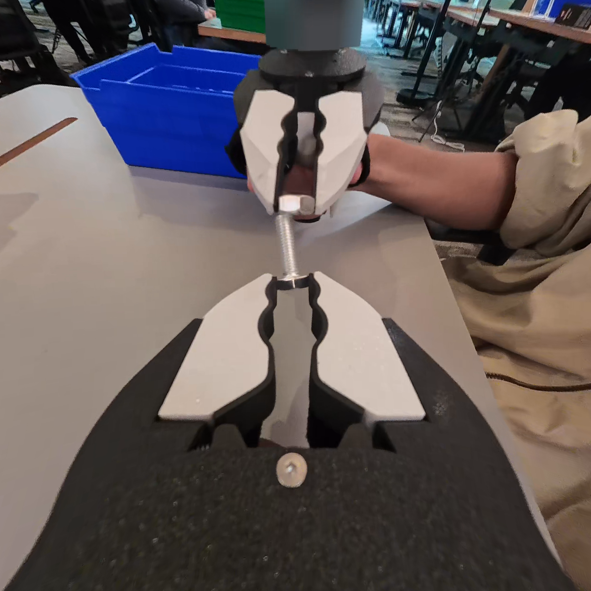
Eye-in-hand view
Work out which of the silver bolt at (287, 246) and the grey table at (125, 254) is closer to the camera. silver bolt
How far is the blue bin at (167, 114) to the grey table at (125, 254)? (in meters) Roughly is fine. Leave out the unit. 0.18
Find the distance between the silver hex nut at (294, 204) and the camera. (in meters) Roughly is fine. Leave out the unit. 0.12
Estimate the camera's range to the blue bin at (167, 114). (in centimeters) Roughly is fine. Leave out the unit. 30
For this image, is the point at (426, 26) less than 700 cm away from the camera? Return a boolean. true
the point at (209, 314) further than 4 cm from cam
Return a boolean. true
